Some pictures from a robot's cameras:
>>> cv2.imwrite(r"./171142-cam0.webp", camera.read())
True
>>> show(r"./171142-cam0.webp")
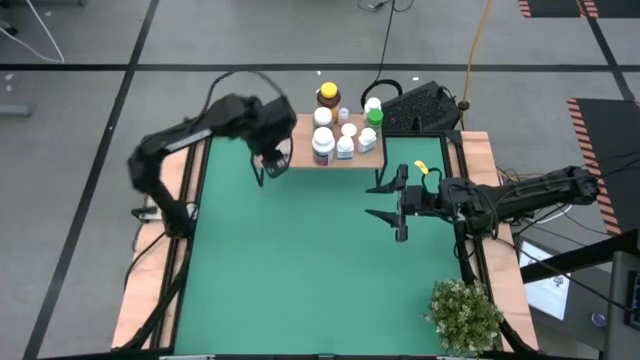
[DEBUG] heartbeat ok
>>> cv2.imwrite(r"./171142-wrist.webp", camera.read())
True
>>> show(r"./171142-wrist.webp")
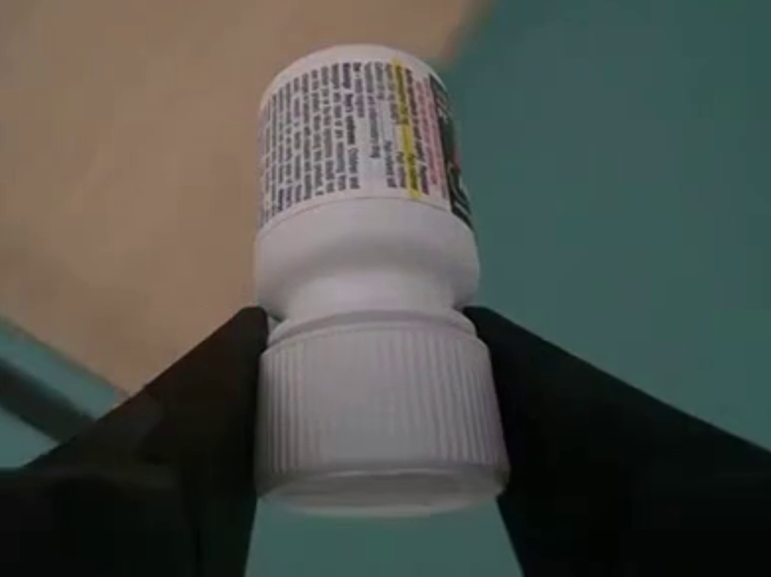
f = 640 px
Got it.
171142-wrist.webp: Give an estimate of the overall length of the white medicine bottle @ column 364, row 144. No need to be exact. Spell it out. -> three inches
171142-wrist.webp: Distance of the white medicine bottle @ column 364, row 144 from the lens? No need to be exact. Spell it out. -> four inches
